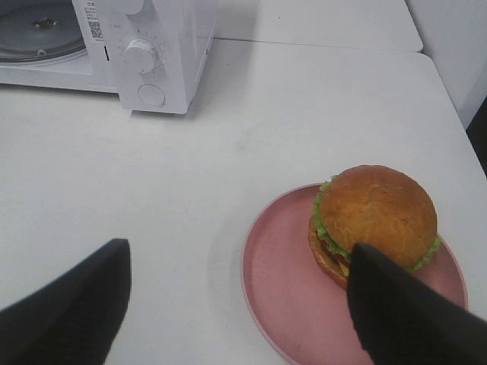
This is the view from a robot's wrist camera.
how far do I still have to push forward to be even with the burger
17.5 centimeters
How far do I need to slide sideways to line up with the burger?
right by 11.2 centimeters
